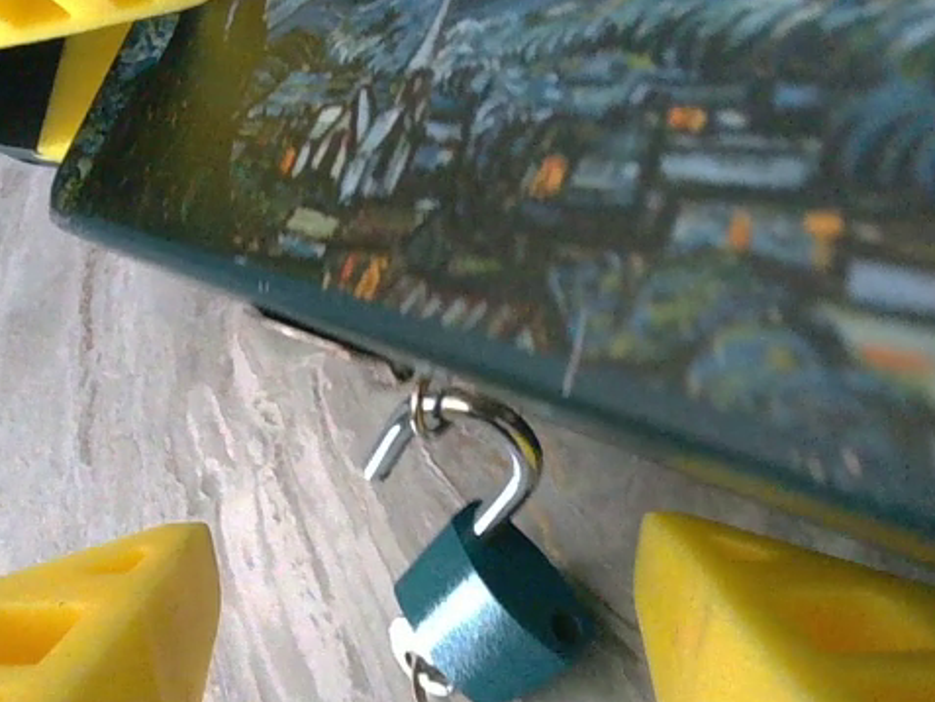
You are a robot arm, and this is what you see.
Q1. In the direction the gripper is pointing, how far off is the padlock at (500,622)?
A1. 0.6 cm

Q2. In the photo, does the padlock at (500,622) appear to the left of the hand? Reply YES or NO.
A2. NO

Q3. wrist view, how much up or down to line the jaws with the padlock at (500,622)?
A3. Down 1.9 cm

